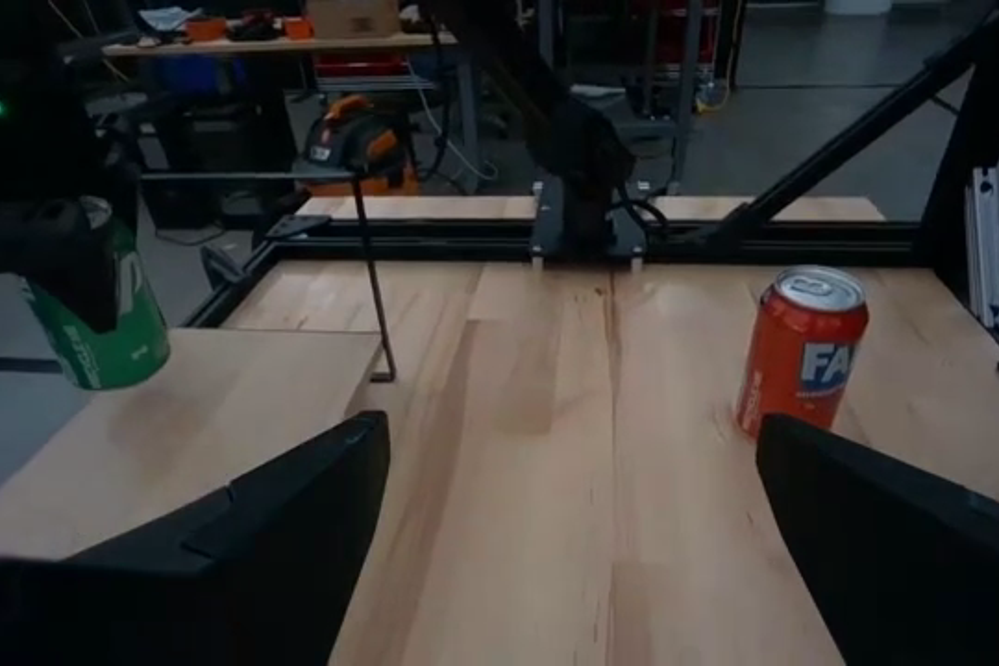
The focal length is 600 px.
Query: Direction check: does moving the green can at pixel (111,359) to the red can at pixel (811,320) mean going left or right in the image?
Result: right
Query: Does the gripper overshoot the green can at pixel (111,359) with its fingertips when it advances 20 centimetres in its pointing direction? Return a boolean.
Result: false
